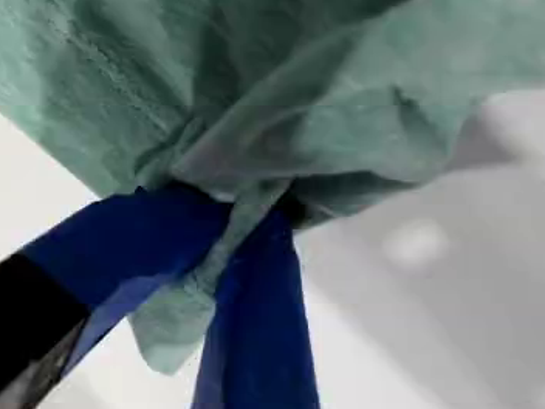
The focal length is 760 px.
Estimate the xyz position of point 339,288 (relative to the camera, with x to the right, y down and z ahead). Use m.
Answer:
(0.013, 0.016, 0.143)

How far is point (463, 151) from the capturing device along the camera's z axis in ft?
0.386

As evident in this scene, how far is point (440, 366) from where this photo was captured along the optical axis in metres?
0.143

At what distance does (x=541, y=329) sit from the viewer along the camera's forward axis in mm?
129

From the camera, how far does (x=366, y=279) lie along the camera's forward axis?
13.9 cm

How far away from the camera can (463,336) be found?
0.448 feet

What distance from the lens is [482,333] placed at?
0.135 m

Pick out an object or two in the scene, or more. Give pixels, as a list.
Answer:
- t-shirt (203,6)

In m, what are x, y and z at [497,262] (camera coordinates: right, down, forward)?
(0.036, 0.010, 0.125)

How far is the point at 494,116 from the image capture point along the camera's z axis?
0.113 m

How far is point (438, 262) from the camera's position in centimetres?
13.1
